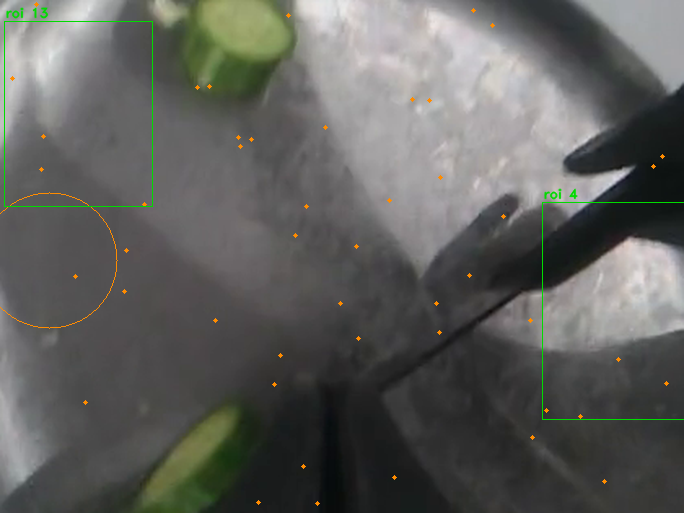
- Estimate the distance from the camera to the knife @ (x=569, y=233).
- Looks like 21.8 centimeters.
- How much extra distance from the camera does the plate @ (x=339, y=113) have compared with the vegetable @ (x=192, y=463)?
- The plate @ (x=339, y=113) is farther by 6.7 centimeters.
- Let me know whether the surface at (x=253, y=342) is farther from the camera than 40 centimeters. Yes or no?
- no
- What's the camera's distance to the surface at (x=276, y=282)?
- The surface at (x=276, y=282) sits about 20.4 centimeters away.
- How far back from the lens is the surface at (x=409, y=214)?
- Maybe 23.1 centimeters.
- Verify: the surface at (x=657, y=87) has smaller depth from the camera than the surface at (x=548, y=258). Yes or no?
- no
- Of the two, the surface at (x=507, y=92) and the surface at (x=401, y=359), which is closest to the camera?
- I'd say the surface at (x=401, y=359).
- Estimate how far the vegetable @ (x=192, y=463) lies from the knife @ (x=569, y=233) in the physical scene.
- About 11.5 centimeters, straight-line.
